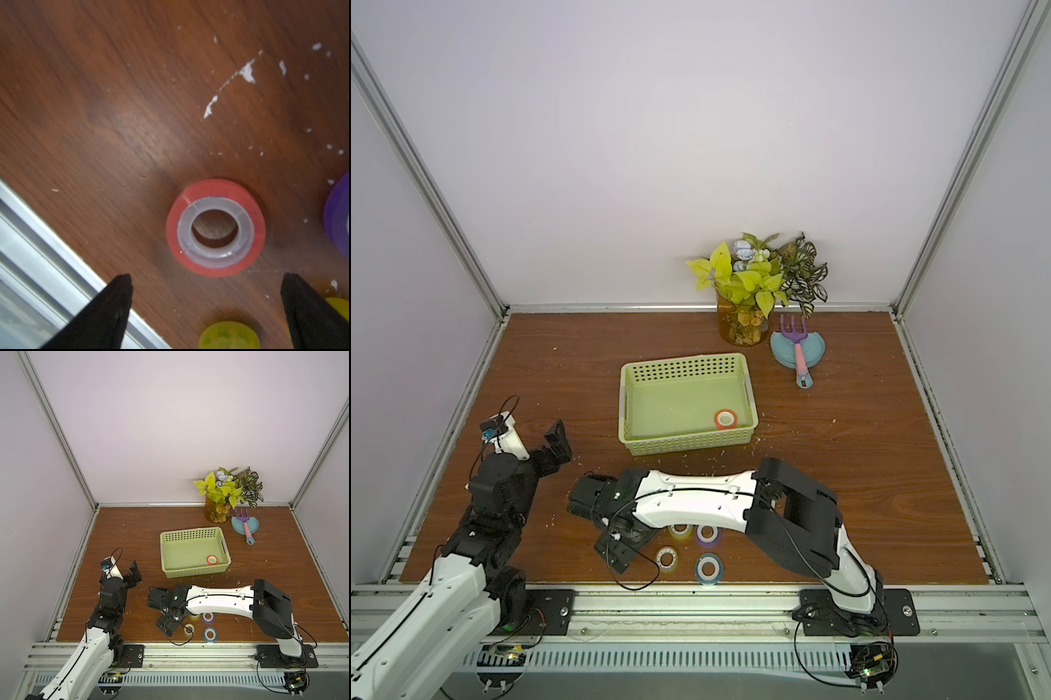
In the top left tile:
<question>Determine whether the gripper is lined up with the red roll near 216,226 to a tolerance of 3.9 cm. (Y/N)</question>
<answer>Y</answer>
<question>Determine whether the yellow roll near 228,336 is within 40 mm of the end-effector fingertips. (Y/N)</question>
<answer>N</answer>
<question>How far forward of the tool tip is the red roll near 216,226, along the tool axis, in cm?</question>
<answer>About 2.4 cm along the axis.</answer>
